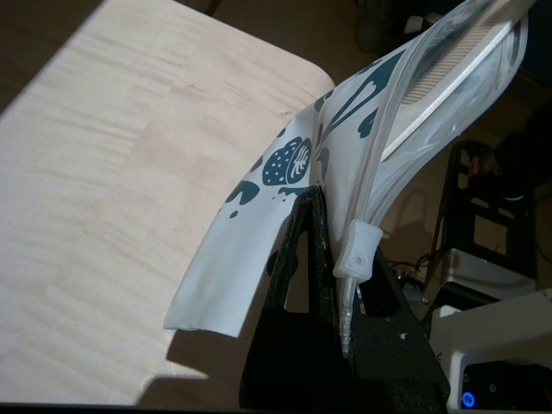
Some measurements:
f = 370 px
Depth estimate for the point at (86, 388), please. Answer in inches. Answer in a sentence.

It's roughly 7.6 inches from the lens.

Find the distance between the point at (193, 387) and the camera. Answer in inches. Tell me briefly.

Approximately 8.1 inches.

Work out whether the point at (236, 47) or the point at (0, 381) is the more distant one. Answer in a sentence.

The point at (236, 47) is further away.

